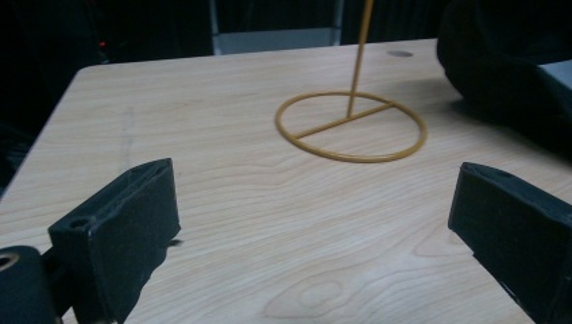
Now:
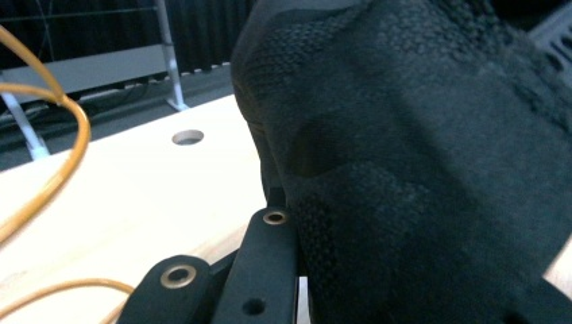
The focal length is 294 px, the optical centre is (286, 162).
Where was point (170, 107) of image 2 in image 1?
hidden
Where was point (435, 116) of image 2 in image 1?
out of view
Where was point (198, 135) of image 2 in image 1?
[408, 53]
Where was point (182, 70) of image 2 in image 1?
hidden
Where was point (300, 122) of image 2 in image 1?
out of view
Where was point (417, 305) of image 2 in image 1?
out of view
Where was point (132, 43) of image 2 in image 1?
[303, 26]
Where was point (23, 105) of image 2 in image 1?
hidden
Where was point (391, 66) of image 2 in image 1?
out of view
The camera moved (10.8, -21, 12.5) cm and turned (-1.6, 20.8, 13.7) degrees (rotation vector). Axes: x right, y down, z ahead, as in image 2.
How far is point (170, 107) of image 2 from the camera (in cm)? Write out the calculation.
In image 1: hidden, so can't triangulate
Depth ≈ 190.5 cm
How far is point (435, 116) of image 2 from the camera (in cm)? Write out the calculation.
In image 1: out of view, so can't triangulate
Depth ≈ 5.9 cm
